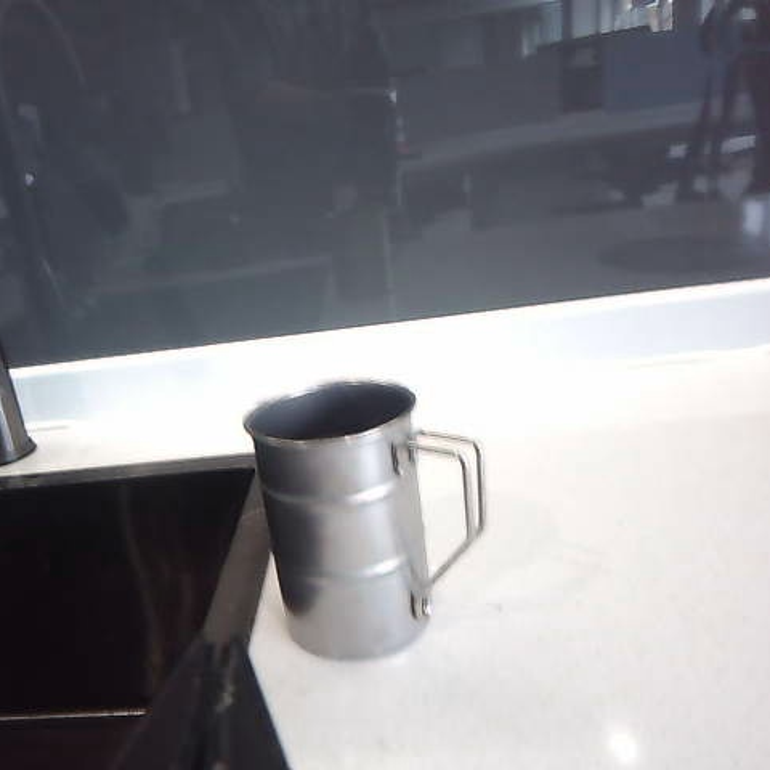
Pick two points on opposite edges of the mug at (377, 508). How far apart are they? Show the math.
Actual size: about 11.9 cm
Endpoints: (350, 382), (407, 644)
Size in pixels = sqrt((407 - 350)^2 + (644 - 382)^2) = 268 px
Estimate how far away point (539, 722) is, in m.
0.27
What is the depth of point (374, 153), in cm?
57.7
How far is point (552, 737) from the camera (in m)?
0.26
